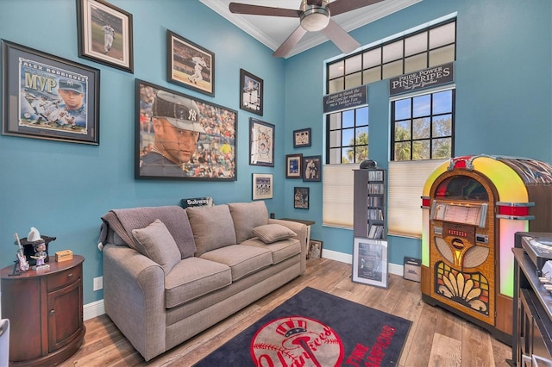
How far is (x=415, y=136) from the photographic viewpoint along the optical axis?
316cm

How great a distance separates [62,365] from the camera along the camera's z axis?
1.58 meters

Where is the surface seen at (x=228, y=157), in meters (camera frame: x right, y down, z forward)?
(-0.70, -0.39, 3.39)

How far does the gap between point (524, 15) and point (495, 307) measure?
2915mm

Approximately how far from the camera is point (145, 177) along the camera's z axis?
8.18ft

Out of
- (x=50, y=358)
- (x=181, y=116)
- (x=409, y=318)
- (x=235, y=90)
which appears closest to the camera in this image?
(x=50, y=358)

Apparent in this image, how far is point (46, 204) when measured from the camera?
6.31 feet

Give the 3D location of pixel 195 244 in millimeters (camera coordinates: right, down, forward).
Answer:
(-877, 662, 2502)

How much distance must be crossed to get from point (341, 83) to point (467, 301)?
3289mm

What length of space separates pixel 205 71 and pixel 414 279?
389 cm

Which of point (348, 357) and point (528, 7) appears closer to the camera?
point (348, 357)

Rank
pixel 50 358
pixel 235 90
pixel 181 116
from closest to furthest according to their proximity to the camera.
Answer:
pixel 50 358 < pixel 181 116 < pixel 235 90

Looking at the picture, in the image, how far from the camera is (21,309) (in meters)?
1.48

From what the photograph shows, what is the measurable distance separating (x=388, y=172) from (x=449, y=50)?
1.68 meters

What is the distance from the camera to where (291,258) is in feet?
9.53

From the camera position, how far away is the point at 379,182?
9.77ft

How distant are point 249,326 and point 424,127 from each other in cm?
320

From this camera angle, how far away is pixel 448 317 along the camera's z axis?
220cm

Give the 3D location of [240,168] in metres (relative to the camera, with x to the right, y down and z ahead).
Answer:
(-0.56, -0.24, 3.63)

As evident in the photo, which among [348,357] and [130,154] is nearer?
[348,357]

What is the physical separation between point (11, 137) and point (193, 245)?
5.54 ft

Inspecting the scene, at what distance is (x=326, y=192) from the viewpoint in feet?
12.9

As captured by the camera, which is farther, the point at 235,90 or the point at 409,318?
the point at 235,90
